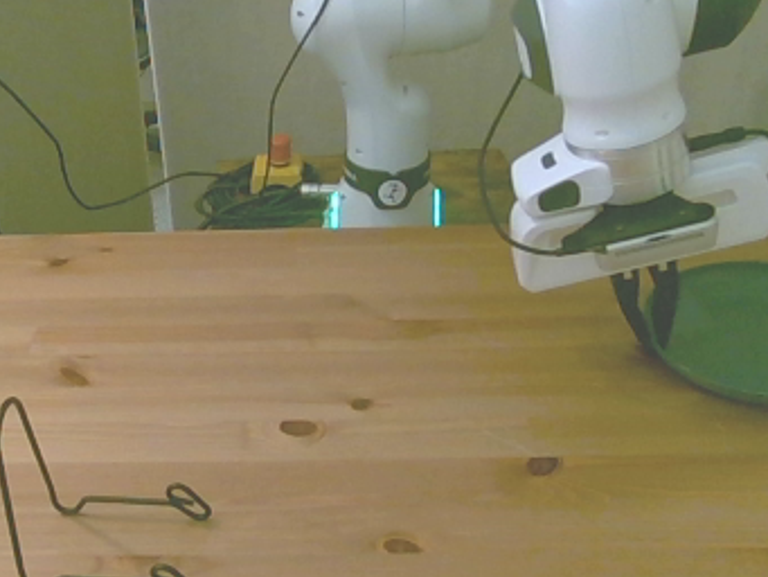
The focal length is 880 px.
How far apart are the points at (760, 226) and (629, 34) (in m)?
0.206
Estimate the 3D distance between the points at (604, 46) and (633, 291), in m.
0.228
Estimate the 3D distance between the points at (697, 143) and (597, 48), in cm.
13.1
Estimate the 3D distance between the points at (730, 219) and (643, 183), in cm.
9.4
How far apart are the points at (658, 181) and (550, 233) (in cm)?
9.0
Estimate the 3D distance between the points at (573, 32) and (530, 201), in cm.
12.8
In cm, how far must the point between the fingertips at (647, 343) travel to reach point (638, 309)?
4.9
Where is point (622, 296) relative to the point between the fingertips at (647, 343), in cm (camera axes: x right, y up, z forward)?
-3.7, 4.1, -3.8
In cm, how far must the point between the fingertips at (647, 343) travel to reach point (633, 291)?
6.8
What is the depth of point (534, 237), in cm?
69.2
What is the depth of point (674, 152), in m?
0.625
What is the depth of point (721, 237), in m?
0.678
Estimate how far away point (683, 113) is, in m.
0.621
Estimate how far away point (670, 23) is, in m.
0.580
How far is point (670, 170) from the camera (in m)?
0.629
